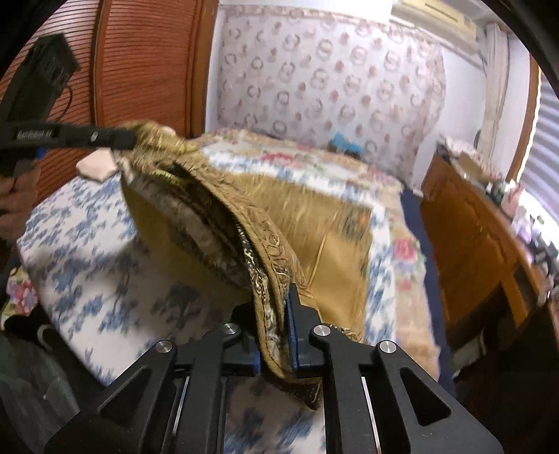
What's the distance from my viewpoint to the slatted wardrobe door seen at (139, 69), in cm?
~69.7 centimetres
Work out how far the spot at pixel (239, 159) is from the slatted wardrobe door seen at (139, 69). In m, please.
~0.930 metres
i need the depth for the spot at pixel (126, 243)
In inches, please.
~9.2 inches
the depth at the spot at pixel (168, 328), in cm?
~16.9 centimetres
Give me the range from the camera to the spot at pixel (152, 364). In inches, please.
~2.1 inches
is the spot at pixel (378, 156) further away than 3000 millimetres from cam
no
